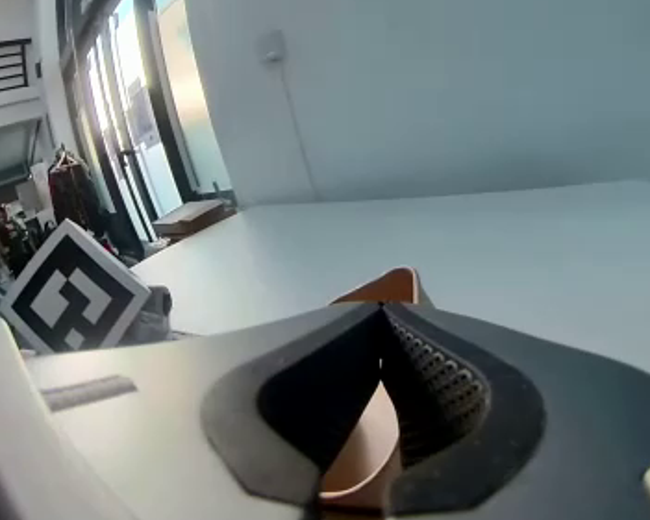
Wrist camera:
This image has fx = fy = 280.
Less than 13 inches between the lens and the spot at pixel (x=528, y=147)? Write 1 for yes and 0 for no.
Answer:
0
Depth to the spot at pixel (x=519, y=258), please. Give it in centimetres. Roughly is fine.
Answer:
31 centimetres
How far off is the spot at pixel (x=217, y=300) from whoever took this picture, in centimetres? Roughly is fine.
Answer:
48 centimetres
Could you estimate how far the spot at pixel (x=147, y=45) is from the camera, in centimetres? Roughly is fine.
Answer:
139 centimetres
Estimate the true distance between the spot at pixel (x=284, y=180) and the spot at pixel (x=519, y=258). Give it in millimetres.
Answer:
778 millimetres
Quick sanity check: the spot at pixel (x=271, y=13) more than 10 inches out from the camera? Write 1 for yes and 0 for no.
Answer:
1
